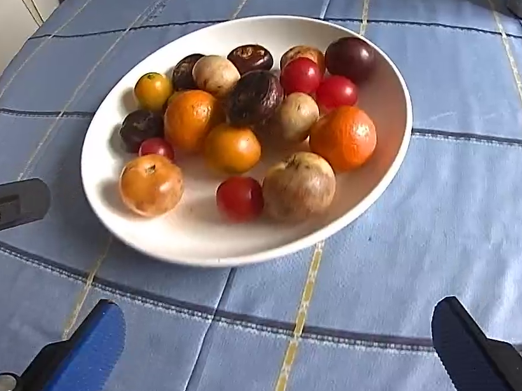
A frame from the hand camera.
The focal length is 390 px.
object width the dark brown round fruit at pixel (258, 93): 4.5 cm
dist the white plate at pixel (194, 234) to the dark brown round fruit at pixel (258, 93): 10.5 cm
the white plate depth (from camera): 25.7 cm
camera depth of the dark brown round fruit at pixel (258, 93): 26.2 cm
